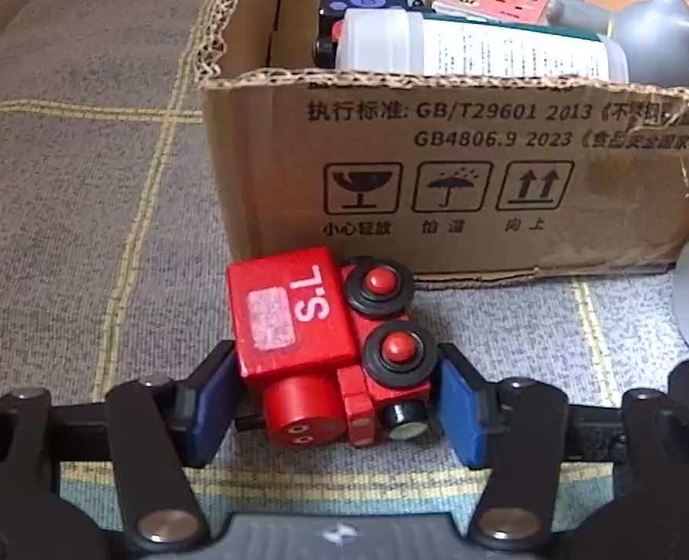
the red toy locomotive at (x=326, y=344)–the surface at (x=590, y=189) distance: 9 cm
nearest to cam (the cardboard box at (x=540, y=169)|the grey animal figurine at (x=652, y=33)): The cardboard box
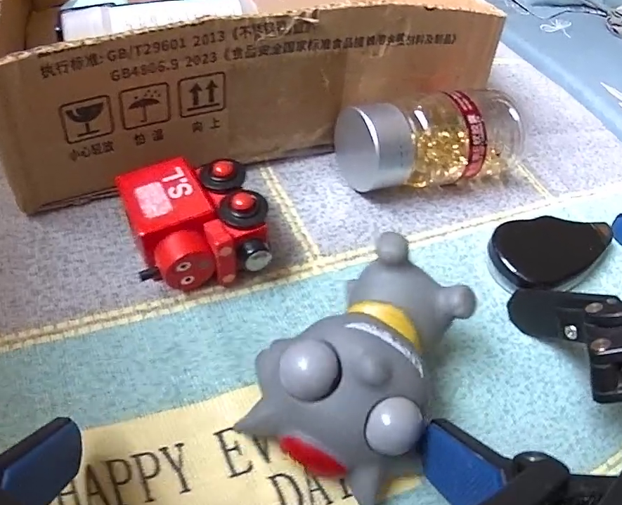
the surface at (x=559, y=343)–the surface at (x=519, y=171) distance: 12 cm
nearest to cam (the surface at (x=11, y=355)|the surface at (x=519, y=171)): The surface at (x=11, y=355)
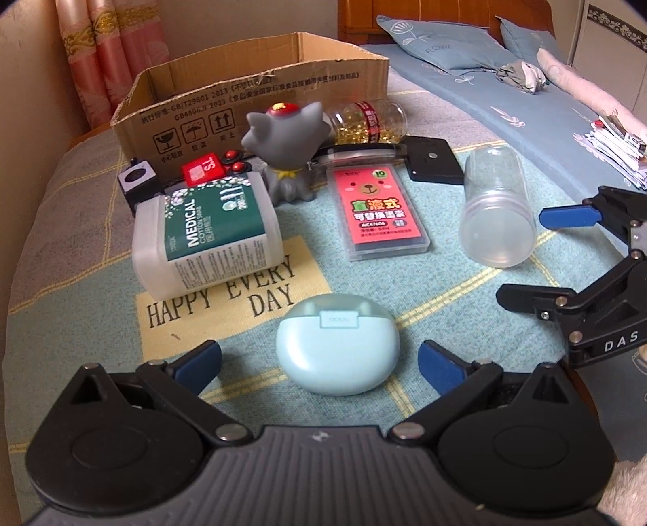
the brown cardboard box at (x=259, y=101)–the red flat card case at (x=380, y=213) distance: 14 cm
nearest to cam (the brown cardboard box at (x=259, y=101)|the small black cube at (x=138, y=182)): The small black cube
